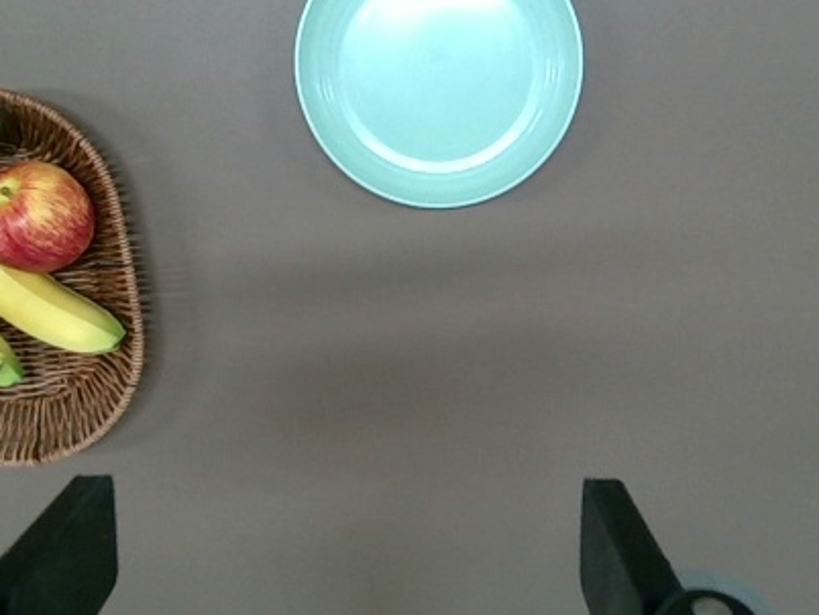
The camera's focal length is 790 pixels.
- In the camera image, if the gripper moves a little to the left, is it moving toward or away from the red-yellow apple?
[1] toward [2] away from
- 1
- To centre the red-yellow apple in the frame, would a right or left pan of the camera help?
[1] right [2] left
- 2
